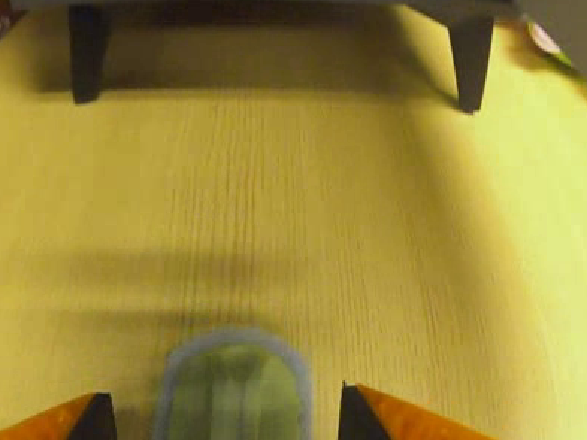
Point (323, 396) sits 23.1 cm from the camera.
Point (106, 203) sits 29.2 cm from the camera.
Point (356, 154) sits 32.2 cm from the camera.
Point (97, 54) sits 33.0 cm from the camera.
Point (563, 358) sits 24.2 cm from the camera.
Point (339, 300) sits 26.1 cm from the camera.
